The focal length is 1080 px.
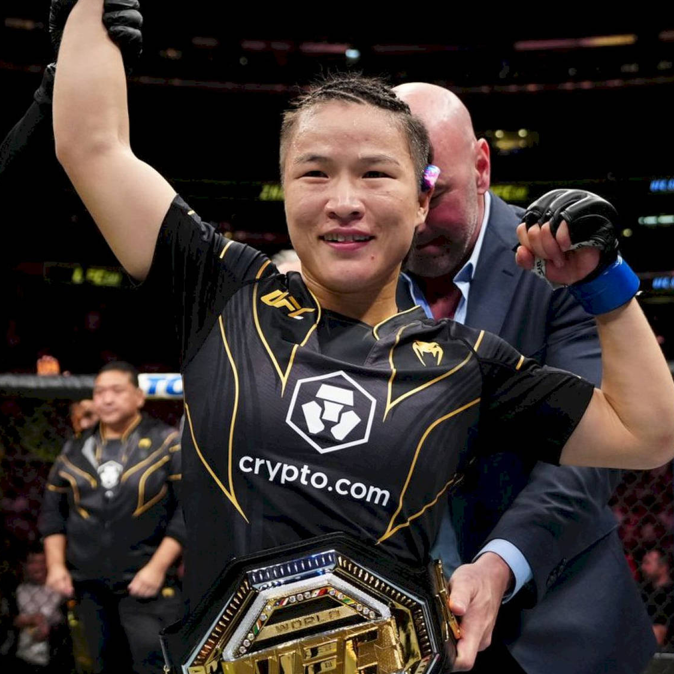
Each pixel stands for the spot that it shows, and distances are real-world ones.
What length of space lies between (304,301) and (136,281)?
0.21 metres

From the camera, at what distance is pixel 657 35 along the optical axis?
63.6ft

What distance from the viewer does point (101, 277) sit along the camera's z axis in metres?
20.0

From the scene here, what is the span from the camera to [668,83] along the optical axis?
19.1m

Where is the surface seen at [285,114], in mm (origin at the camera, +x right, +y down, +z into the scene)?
(-63, -273, 1347)

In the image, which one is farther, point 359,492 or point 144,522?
point 144,522

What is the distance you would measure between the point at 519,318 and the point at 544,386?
1.49 ft

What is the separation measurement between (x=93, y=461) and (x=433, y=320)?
3.39 meters

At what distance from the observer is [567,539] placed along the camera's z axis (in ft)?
5.43

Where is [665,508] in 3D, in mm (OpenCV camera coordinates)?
(2114, 1103, 6865)

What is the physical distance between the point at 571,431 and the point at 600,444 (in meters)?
0.04

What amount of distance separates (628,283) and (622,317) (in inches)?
1.5

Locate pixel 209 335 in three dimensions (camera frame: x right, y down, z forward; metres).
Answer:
(-0.15, 0.00, 1.27)

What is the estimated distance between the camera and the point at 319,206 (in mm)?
1252

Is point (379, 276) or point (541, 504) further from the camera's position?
point (541, 504)

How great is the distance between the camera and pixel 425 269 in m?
1.82

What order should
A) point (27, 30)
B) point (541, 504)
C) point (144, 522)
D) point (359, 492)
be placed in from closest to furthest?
point (359, 492) → point (541, 504) → point (144, 522) → point (27, 30)

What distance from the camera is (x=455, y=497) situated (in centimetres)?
179

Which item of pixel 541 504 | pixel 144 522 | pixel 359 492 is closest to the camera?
pixel 359 492

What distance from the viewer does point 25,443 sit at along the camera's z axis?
5.35m

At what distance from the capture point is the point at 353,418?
1195mm

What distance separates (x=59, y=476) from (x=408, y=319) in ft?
11.7
